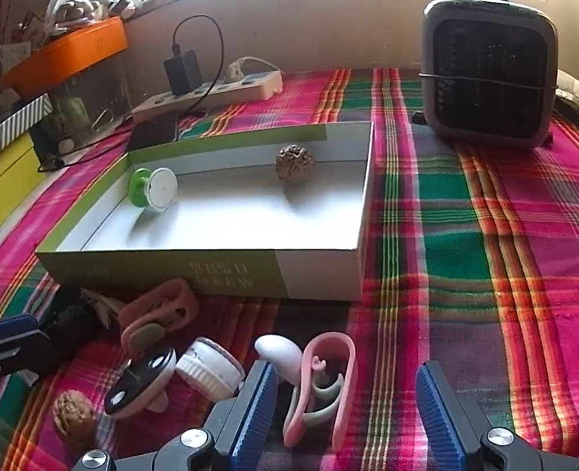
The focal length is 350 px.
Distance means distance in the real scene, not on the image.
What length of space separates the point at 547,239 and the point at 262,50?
0.578m

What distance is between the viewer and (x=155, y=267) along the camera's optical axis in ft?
0.625

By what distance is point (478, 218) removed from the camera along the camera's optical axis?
20.0 centimetres

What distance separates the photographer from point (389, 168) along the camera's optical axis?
0.267 meters

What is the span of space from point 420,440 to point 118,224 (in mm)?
283

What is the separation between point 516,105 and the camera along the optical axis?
231mm

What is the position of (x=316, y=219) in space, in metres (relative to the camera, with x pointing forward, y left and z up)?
(0.230, -0.018, 0.011)

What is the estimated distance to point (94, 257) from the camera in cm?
20.1

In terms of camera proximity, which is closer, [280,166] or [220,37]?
[280,166]

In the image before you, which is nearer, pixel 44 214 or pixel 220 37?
pixel 44 214

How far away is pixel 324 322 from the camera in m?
0.167

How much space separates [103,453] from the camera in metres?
0.067

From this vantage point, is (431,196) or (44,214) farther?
(44,214)

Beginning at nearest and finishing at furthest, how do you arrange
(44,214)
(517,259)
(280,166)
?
(517,259), (280,166), (44,214)

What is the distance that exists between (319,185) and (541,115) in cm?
19.5

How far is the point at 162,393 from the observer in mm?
143

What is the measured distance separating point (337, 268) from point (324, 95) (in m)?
0.353

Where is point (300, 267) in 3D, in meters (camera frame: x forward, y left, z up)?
(0.165, -0.005, -0.015)

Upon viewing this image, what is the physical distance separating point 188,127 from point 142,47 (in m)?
0.343

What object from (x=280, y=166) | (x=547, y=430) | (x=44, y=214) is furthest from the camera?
(x=44, y=214)

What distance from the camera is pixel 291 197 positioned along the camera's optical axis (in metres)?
0.257

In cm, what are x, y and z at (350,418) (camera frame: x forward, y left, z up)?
(12.8, -2.3, -7.4)

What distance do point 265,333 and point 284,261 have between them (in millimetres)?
37
